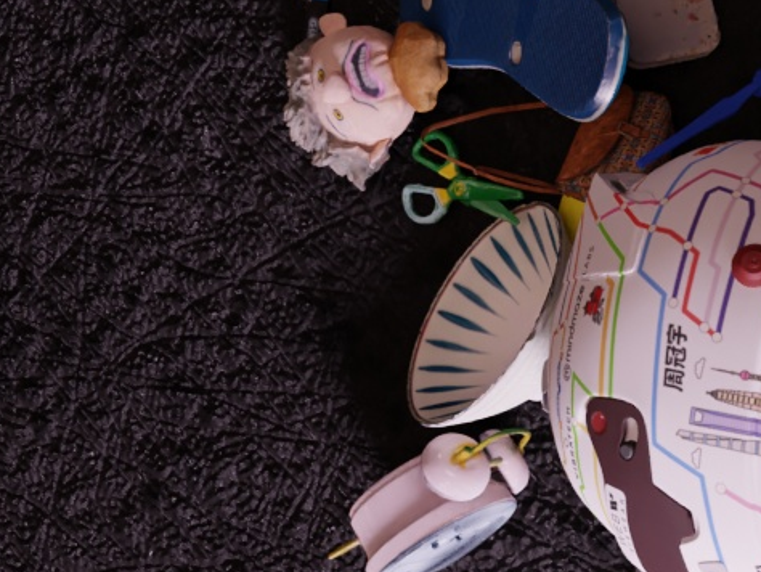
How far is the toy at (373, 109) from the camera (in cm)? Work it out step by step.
Edges: (425, 27), (314, 165)
Actual span ≈ 13.1 cm
Apparent span = sqrt((425 - 314)^2 + (165 - 27)^2) = 177 px
Focal length ≈ 1470 px
Distance from the camera = focal length * actual span / apparent span = 1470 * 13.1 / 177 = 108.8 cm
